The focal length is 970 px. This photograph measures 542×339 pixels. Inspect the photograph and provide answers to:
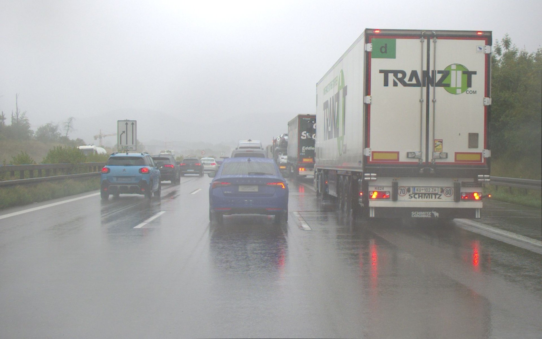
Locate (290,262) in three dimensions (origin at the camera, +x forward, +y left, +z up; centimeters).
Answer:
(1959, -42, -193)

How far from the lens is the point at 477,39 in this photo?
1935 centimetres

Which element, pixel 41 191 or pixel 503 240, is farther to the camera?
pixel 41 191

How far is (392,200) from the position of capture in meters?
19.4

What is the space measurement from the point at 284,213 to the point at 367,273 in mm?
2262

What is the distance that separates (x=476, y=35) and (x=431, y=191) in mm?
3230

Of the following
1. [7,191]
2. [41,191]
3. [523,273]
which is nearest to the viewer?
[523,273]

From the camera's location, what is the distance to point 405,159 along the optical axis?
19.3 meters

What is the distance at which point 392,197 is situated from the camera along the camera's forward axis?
19401 millimetres

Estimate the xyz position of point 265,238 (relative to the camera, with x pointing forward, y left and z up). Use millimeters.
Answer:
(20450, 78, -1524)

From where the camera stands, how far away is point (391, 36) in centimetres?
1941

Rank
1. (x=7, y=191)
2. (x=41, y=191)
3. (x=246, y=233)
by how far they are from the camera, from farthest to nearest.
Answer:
(x=41, y=191) > (x=7, y=191) > (x=246, y=233)

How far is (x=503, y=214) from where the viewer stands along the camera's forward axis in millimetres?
19310

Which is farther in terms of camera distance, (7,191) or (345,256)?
(7,191)

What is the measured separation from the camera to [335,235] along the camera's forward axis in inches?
767

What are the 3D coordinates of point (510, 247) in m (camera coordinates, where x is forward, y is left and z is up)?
(19.20, -4.79, -1.60)

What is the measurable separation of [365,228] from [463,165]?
7.63 feet

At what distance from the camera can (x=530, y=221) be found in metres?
19.2

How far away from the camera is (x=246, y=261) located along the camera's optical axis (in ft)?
67.0

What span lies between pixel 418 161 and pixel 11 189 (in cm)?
1280

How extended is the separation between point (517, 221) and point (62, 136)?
4823 centimetres

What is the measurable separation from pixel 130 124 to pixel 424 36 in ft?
153

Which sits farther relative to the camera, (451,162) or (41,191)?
(41,191)
